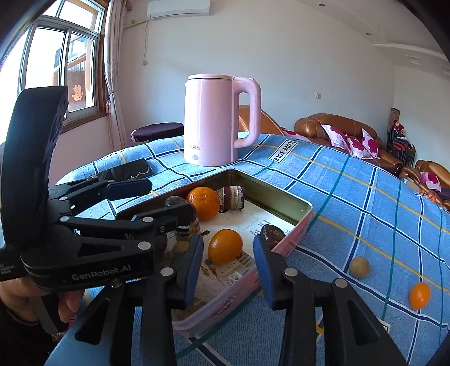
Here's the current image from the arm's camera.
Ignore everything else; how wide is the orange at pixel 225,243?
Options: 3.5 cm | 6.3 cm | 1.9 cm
3.5 cm
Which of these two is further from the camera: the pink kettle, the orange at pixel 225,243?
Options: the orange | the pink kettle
the pink kettle
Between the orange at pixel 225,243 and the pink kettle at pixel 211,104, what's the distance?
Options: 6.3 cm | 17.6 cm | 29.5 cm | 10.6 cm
29.5 cm
